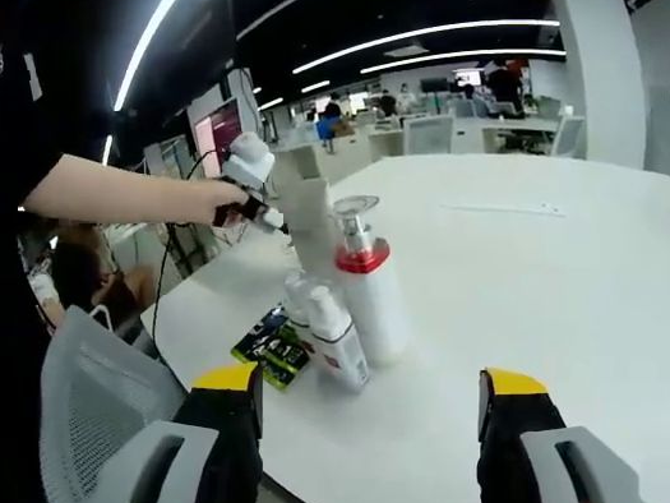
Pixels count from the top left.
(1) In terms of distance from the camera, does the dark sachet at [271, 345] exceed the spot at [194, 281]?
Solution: No
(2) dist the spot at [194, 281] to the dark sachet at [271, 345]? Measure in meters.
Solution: 0.337 m
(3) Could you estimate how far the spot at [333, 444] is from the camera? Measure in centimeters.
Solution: 18.9 cm
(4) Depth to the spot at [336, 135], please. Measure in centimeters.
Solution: 293.2 cm
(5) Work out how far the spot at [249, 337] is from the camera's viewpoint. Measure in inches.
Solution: 13.5 in
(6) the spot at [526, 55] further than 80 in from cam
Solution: Yes
